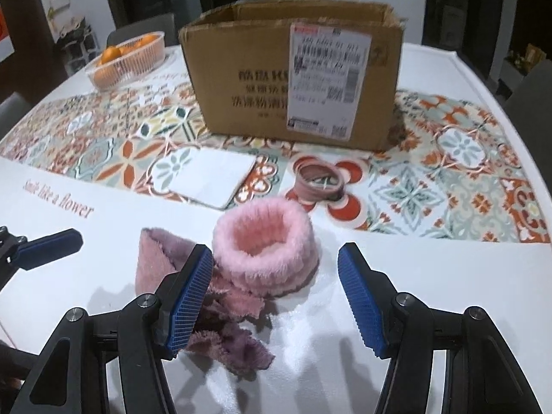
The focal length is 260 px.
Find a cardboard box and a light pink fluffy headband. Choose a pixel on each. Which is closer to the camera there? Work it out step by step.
Cardboard box: at (236, 47), depth: about 24.0 cm
Light pink fluffy headband: at (264, 242), depth: about 20.4 cm
Comparison: 20.4 < 24.0
Answer: light pink fluffy headband
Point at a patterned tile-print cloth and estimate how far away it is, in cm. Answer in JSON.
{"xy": [451, 178], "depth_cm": 25.2}
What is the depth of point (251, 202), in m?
0.197
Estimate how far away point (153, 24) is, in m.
0.754
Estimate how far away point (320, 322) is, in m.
0.174
